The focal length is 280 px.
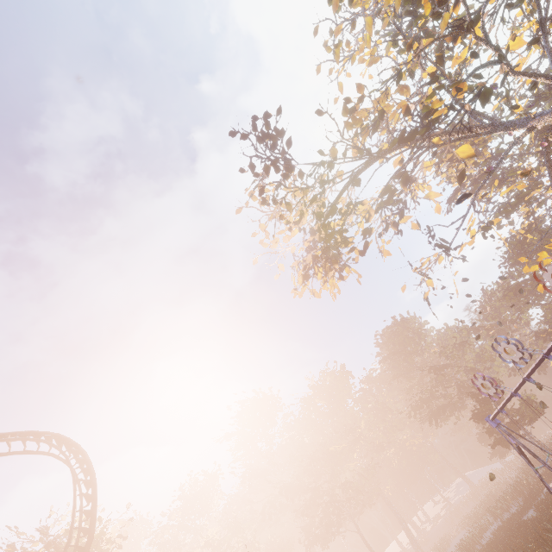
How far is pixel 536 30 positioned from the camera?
17.0m

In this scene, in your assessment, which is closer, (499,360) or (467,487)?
(499,360)

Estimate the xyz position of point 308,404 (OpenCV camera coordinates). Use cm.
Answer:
(738, 2942, 6297)

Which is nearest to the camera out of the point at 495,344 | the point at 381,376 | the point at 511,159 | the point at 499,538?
the point at 499,538

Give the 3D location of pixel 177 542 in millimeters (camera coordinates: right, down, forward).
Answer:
(-17030, 46032, 47594)

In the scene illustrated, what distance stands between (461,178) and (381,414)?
58.0m

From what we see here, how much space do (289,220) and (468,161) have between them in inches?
1277

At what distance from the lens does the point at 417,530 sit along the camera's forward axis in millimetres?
67688

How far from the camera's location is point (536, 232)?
125 ft

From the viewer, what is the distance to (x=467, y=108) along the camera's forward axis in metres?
12.7

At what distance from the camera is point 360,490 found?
49.0 meters

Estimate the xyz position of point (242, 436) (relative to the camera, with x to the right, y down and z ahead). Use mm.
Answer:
(-7482, 36244, 62188)

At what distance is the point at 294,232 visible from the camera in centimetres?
2477

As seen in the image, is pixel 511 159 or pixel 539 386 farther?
pixel 511 159

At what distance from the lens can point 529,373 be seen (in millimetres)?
9414

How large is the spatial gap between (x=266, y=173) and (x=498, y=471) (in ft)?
256

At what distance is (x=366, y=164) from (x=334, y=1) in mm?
8611

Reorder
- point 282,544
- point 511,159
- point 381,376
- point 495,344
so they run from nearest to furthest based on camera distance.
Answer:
point 511,159
point 495,344
point 282,544
point 381,376

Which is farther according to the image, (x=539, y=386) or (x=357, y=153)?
(x=357, y=153)

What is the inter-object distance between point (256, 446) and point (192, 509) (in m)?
19.6

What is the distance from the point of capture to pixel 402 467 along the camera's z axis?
251 feet

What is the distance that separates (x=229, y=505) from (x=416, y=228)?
61.1 meters

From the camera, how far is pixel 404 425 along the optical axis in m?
57.1
